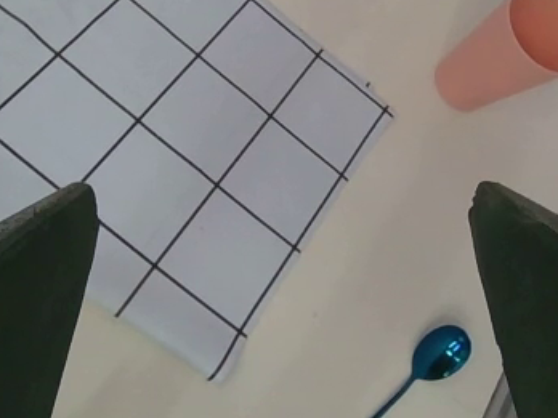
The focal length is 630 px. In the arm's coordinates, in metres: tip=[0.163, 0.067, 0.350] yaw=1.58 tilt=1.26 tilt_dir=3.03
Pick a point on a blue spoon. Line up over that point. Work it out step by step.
Blue spoon: at (443, 348)
Going straight down, the gripper lands at: (121, 295)
Offset right in the picture ≈ 0.263 m
Offset up in the picture ≈ -0.038 m
Picture right, in the arm's axes = (cos(yaw), sin(yaw)) = (cos(1.58), sin(1.58)) = (-0.009, 1.000)
Picture up, in the arm's axes = (-sin(yaw), cos(yaw)) = (-1.000, -0.009)
Move = offset right × picture right + offset up × picture up = 0.263 × (-0.009, 1.000) + (-0.038) × (-1.000, -0.009) = (0.036, 0.263) m
New position = tip + move = (0.163, 0.067) + (0.036, 0.263) = (0.199, 0.330) m
Distance to move = √(0.036² + 0.263²) = 0.265 m
Lined up before the move (within 0.02 m)? 0.265 ≥ 0.02, so no
